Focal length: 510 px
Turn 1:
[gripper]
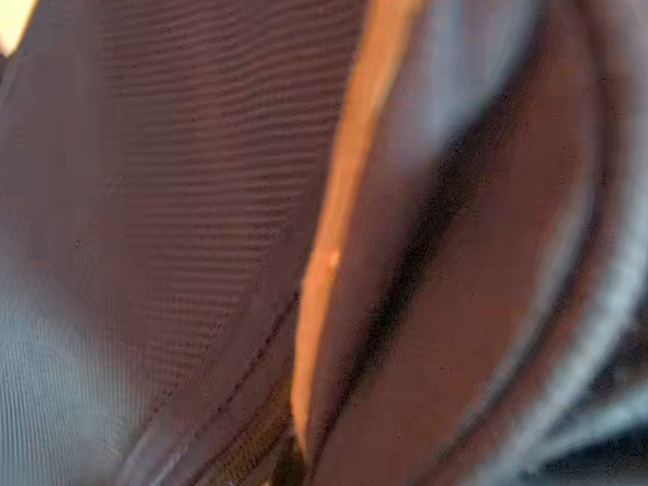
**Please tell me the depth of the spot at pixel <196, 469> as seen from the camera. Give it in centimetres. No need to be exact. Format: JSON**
{"result_cm": 14}

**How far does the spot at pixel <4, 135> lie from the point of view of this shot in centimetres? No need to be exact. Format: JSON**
{"result_cm": 15}

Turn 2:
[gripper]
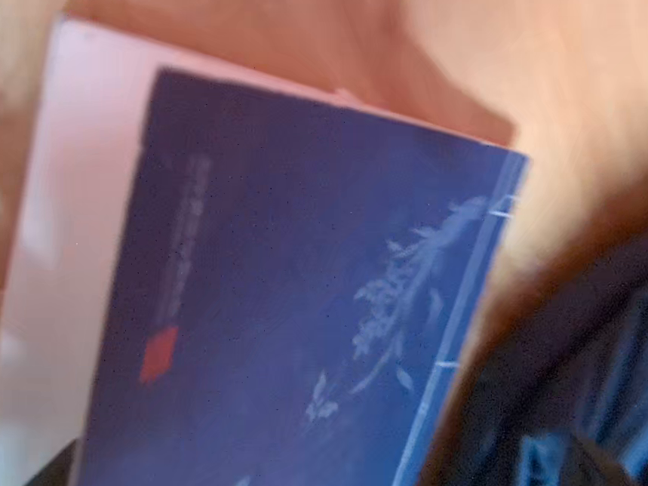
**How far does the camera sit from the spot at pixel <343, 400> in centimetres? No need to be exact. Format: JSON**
{"result_cm": 13}

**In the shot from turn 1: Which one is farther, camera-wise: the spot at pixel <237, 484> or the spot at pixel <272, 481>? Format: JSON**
{"result": "spot at pixel <237, 484>"}

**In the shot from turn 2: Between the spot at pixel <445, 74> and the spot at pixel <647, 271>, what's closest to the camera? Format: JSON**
{"result": "spot at pixel <445, 74>"}

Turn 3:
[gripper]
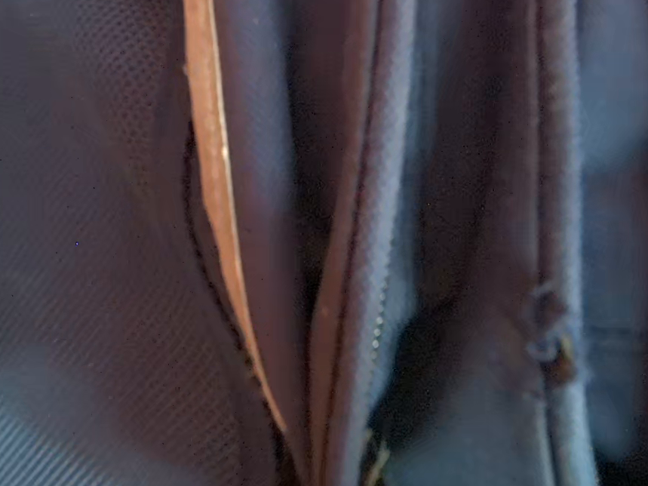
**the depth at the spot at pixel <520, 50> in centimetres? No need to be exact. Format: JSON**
{"result_cm": 7}

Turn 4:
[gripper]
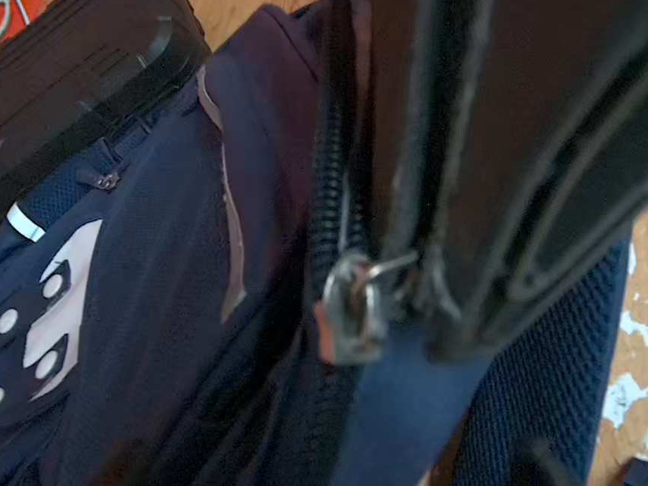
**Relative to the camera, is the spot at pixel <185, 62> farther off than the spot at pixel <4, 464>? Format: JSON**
{"result": true}

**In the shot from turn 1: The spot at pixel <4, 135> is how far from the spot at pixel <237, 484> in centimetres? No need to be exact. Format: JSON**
{"result_cm": 12}

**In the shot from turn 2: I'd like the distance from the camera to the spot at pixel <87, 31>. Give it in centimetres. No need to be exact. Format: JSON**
{"result_cm": 10}

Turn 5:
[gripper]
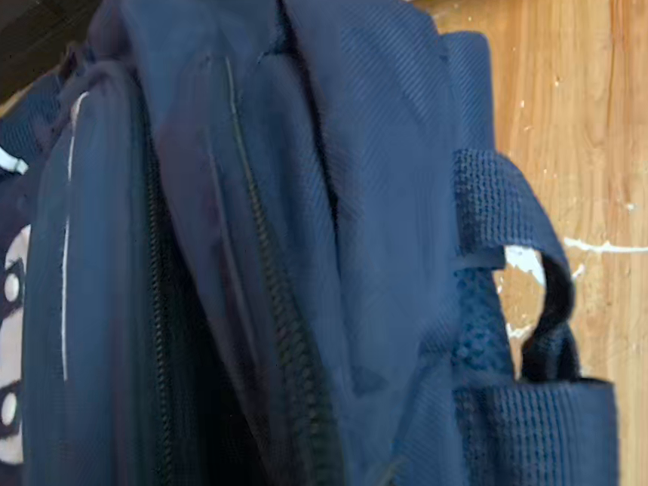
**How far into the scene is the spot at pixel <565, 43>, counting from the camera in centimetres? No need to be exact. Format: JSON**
{"result_cm": 30}

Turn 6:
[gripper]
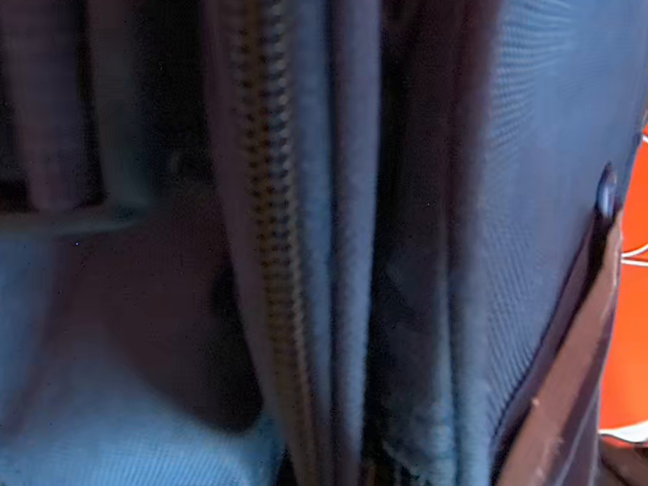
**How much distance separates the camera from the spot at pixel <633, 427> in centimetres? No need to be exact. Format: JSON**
{"result_cm": 76}

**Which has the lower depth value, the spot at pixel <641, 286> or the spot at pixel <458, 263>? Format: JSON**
{"result": "spot at pixel <458, 263>"}

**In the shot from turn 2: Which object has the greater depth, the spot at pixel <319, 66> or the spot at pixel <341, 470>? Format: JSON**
{"result": "spot at pixel <341, 470>"}

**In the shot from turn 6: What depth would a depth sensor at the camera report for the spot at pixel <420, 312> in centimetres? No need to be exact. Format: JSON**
{"result_cm": 8}

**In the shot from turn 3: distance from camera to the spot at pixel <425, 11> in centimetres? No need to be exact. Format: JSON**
{"result_cm": 8}

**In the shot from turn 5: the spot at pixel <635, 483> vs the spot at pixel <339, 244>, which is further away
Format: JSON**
{"result": "spot at pixel <635, 483>"}

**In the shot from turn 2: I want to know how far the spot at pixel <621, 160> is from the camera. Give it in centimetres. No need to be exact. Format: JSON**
{"result_cm": 19}

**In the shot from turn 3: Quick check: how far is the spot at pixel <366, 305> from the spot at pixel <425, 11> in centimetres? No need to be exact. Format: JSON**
{"result_cm": 5}

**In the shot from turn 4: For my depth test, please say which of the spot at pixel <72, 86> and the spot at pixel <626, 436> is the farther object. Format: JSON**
{"result": "spot at pixel <72, 86>"}

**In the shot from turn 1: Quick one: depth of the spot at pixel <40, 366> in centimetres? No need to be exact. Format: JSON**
{"result_cm": 16}

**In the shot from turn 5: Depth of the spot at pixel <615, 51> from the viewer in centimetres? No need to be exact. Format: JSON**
{"result_cm": 29}

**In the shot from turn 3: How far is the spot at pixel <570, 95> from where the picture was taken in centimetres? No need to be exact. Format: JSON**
{"result_cm": 7}

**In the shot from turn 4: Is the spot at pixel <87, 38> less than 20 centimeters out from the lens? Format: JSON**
{"result": false}

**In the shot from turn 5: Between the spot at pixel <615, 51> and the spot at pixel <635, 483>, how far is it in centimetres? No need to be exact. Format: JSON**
{"result_cm": 22}

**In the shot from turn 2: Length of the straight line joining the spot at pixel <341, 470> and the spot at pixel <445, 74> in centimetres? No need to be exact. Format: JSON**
{"result_cm": 11}

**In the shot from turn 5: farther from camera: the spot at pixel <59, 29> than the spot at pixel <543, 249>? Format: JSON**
{"result": true}

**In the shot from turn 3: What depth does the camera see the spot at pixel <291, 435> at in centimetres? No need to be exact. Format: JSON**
{"result_cm": 9}

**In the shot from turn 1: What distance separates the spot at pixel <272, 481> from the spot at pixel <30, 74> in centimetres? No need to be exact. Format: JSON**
{"result_cm": 13}

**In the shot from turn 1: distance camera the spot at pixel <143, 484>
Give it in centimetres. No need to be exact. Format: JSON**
{"result_cm": 14}

